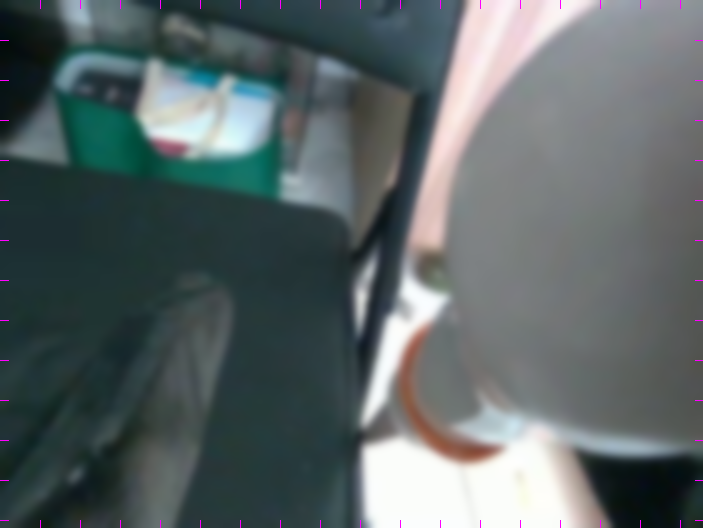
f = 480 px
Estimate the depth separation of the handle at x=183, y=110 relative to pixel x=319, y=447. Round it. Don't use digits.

forty-eight centimetres

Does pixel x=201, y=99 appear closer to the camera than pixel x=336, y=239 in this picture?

nope

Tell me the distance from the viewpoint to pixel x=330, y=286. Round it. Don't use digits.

forty-six centimetres

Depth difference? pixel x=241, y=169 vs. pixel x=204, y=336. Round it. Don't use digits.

seventy-one centimetres

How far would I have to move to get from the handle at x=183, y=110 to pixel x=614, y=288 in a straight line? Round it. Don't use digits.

eighty-seven centimetres

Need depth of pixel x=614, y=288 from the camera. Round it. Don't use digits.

seven centimetres

